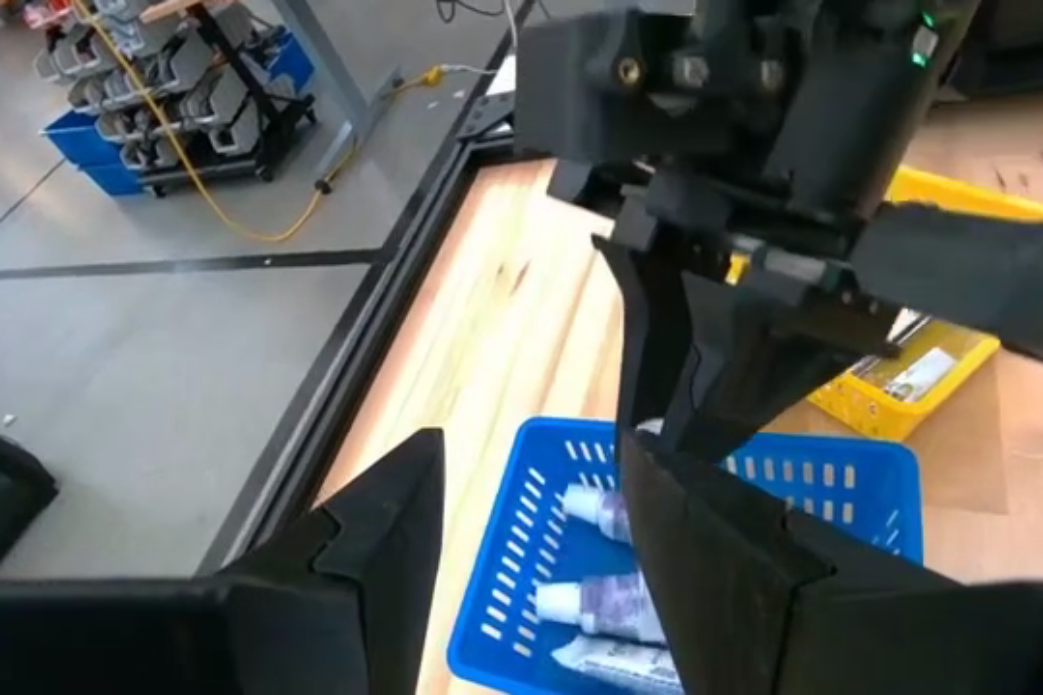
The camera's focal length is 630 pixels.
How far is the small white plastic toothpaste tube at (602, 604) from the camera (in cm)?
27.3
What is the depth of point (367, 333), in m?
0.445
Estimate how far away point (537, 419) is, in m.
0.284
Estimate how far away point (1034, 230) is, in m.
0.100
